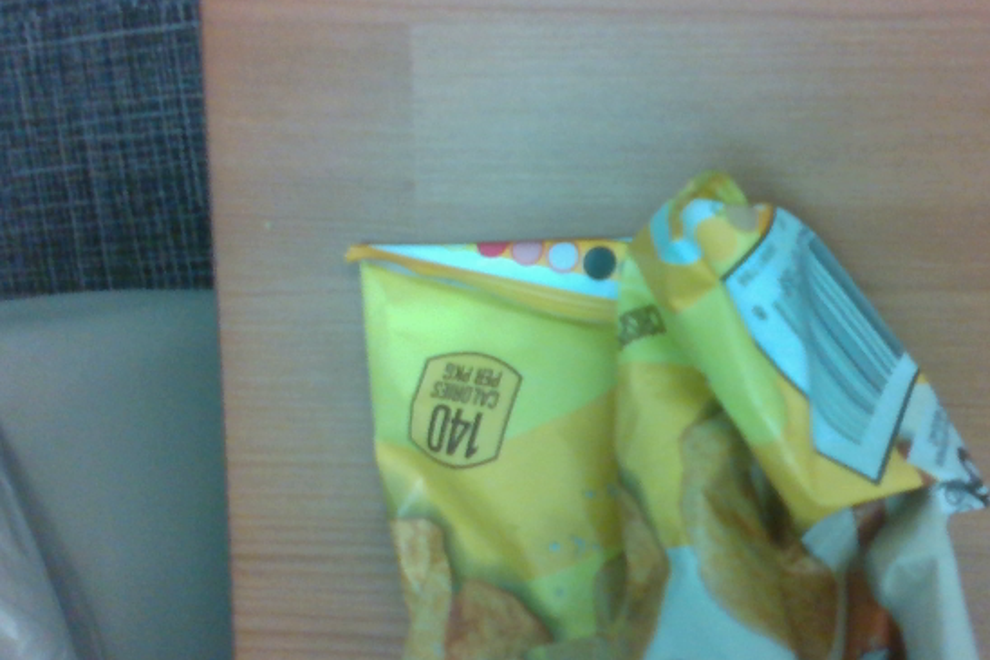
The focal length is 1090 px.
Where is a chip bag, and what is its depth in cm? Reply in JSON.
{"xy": [676, 474], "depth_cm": 13.6}
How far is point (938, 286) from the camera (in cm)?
16.4
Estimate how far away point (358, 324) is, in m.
0.18
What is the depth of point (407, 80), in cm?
16.9
